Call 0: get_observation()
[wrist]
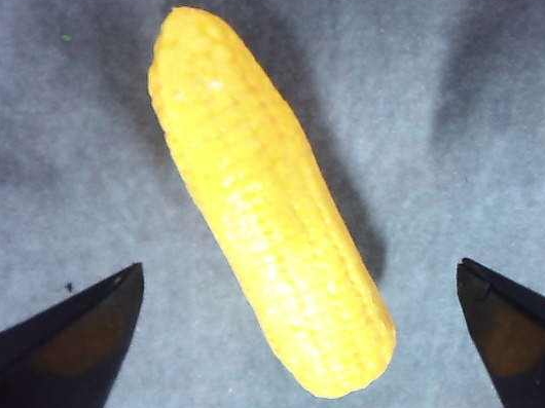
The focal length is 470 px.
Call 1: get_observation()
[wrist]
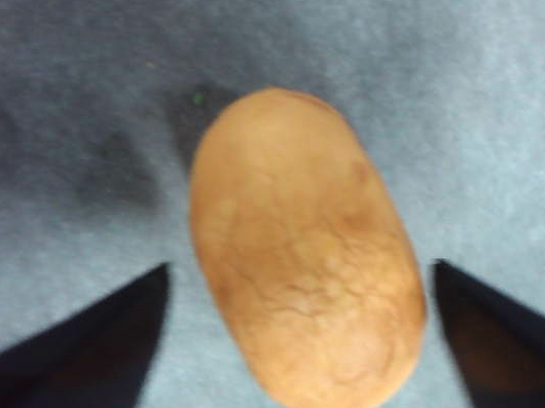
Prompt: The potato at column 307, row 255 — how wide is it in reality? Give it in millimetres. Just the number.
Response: 51

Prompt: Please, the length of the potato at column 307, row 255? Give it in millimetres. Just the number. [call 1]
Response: 89

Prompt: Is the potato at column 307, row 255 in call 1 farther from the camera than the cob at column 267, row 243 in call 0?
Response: No

